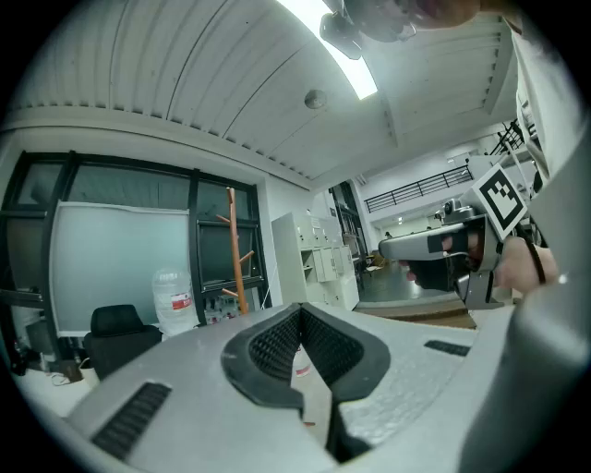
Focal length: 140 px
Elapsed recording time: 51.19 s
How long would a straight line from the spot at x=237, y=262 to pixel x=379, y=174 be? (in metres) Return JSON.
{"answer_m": 9.26}
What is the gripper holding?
The gripper doesn't appear to be holding anything.
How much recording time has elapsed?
The elapsed recording time is 51.19 s.
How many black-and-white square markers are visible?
Just one.
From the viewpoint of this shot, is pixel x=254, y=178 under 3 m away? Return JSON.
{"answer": true}
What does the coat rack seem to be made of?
It seems to be made of wood.
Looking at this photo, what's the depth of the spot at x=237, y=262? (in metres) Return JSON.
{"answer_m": 0.66}
